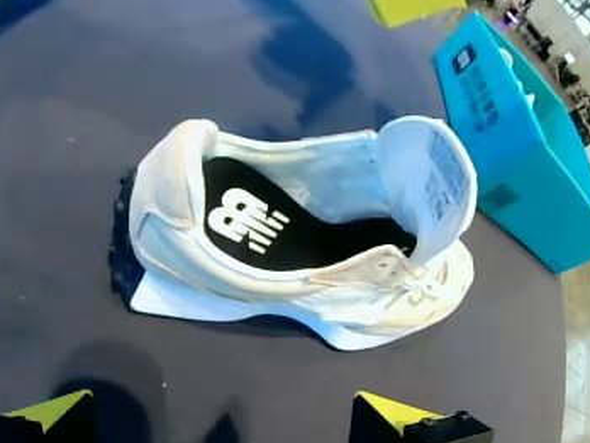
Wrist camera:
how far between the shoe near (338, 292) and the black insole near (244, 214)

6.6 cm

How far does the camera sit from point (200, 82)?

31.9 cm

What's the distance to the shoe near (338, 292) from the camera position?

18.4 cm

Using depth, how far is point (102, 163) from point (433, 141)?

22.4 cm

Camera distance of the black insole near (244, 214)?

19.8 cm

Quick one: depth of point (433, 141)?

16.7 cm

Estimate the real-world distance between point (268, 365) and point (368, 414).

15.2 cm

